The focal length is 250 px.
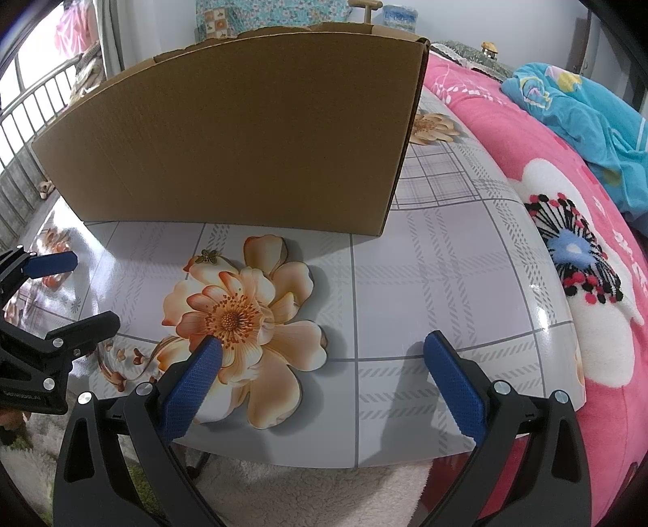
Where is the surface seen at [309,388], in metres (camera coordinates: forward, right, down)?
(0.105, -0.006, 0.055)

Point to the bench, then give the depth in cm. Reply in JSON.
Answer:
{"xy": [446, 260], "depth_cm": 13.4}

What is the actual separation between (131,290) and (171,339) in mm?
54

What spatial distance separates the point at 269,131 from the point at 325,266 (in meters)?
0.078

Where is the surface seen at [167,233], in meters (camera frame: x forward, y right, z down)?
(0.156, -0.112, -0.025)

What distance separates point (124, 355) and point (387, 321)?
15.5 cm

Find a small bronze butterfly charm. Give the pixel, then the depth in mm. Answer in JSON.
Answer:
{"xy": [209, 256], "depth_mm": 144}

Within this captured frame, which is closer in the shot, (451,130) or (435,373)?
(435,373)

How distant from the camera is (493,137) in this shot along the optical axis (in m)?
0.205

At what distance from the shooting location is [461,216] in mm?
145

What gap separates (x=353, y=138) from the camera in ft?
0.308

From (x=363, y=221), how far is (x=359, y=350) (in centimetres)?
7.1

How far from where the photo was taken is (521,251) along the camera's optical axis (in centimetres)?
12.1

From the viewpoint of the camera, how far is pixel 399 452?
0.280 ft

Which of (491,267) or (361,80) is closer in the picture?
(361,80)

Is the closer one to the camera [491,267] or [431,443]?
[431,443]

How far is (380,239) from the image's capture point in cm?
14.9

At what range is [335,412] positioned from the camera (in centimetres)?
9.9

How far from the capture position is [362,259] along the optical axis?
142 mm
